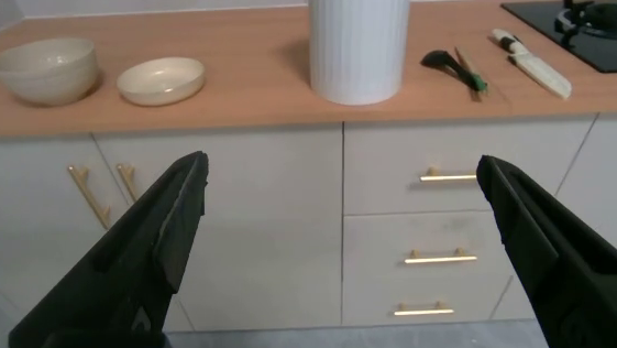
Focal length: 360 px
What depth does the camera see the drawers at (452,218) at in centimeters? No need to be exact. Just the number. 62
Do you see a pale knife anywhere? Write 1 for yes and 0 for no. 1
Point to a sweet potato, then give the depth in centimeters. not visible
